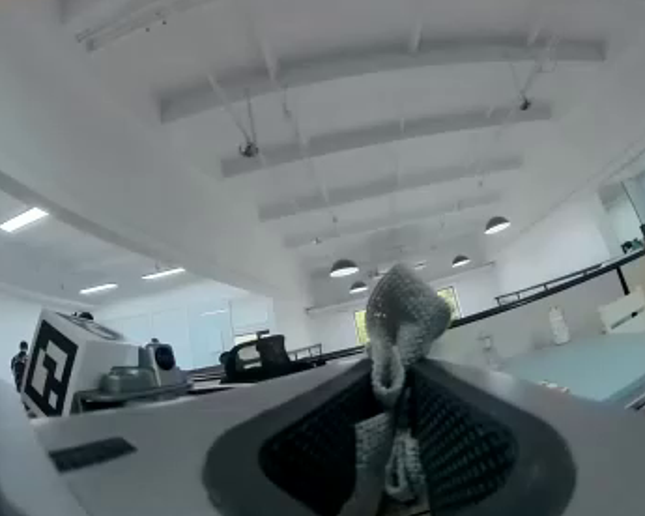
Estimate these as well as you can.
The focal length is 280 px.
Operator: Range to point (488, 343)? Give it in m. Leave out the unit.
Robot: 1.10
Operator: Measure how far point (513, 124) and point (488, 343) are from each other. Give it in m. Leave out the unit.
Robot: 4.03
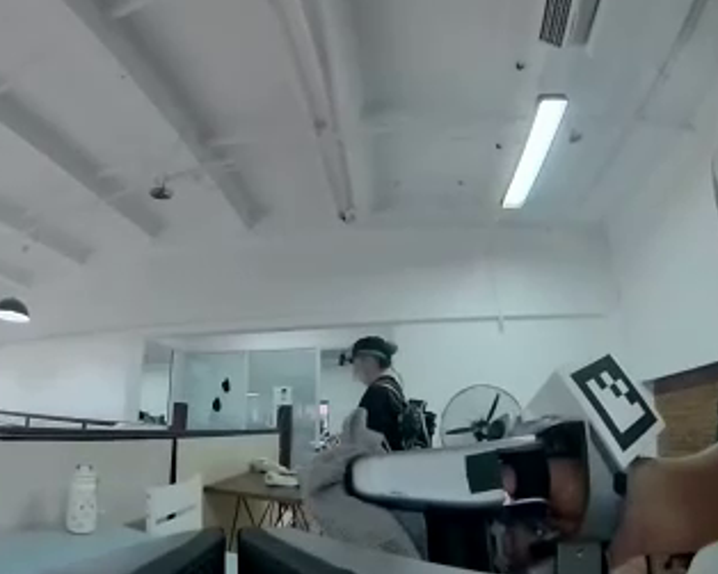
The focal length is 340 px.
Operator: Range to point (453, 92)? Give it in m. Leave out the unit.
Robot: 2.79
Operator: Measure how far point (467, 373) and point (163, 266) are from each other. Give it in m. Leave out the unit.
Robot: 3.89
